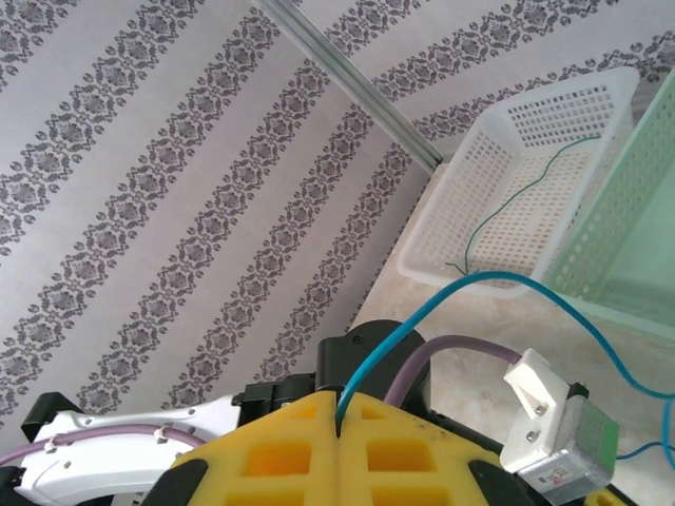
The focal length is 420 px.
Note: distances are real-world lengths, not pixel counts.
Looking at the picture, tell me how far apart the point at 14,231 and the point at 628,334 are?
854mm

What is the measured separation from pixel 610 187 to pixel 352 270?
1.803 ft

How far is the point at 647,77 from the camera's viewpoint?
567 mm

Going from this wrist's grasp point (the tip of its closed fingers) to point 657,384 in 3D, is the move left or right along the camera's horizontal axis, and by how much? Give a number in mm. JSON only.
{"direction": "right", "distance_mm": 316}

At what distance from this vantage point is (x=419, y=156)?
99.2 cm

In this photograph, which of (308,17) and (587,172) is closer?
(587,172)

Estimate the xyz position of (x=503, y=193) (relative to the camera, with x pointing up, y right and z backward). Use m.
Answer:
(0.112, 0.289, -0.721)

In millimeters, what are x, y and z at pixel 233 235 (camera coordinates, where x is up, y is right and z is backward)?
(42, -201, -803)

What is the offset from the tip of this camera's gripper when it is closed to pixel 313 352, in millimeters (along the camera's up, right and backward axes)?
(-172, -53, -813)

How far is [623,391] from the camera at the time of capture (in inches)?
16.74

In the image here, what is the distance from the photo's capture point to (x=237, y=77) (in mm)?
783

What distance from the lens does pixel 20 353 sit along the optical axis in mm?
654

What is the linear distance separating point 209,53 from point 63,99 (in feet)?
0.841

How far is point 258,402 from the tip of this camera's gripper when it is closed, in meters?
0.246

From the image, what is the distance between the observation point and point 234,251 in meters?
0.806

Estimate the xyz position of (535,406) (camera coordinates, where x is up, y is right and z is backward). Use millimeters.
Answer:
(-81, 108, -225)

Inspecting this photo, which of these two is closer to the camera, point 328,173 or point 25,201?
point 25,201

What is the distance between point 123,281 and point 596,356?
715mm

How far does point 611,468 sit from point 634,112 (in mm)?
621

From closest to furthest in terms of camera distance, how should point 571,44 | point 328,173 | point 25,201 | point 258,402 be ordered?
point 258,402
point 571,44
point 25,201
point 328,173

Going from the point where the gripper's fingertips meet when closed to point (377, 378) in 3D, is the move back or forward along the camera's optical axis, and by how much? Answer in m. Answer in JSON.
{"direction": "forward", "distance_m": 0.139}

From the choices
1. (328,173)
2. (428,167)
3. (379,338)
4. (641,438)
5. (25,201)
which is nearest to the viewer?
(379,338)

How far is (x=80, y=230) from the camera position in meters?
0.682

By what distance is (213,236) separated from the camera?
786 mm

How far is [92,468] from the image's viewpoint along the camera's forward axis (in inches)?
12.23

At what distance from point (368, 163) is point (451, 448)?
2.971 feet

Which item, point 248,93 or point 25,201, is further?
point 248,93
